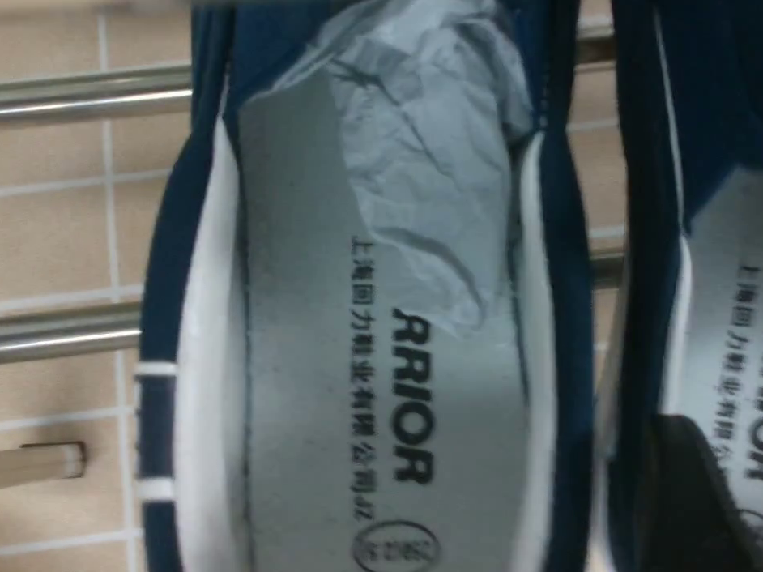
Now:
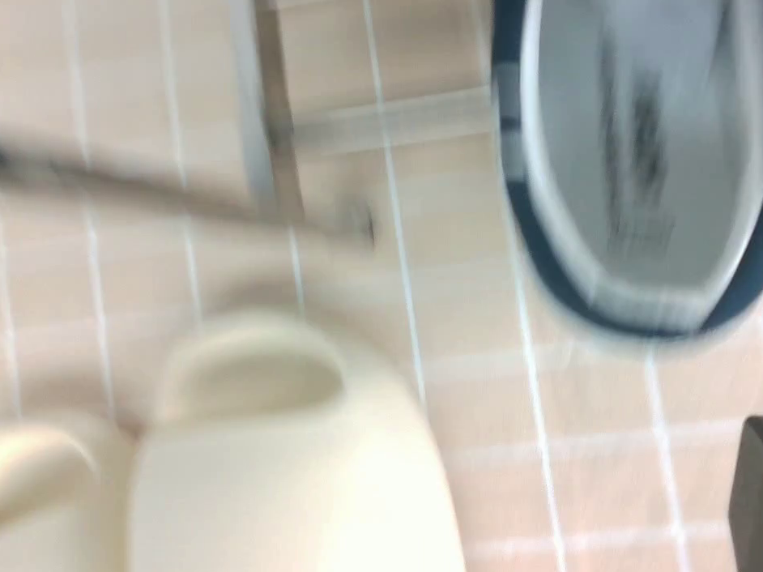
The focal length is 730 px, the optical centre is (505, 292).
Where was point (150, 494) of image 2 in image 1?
out of view
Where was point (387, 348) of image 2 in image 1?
out of view
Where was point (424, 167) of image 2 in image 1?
hidden
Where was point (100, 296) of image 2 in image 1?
out of view
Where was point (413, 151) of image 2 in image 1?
hidden
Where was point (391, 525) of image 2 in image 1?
out of view
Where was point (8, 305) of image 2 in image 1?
out of view
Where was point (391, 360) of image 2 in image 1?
out of view
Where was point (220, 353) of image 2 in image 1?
out of view
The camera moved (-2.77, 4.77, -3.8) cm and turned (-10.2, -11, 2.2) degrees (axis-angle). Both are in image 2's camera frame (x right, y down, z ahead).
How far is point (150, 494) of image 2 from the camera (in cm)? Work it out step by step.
Same point in image 1: out of view, so can't triangulate
Estimated depth ≈ 24.8 cm
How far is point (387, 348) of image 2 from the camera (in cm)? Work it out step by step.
Same point in image 1: out of view, so can't triangulate
Estimated depth ≈ 29.9 cm
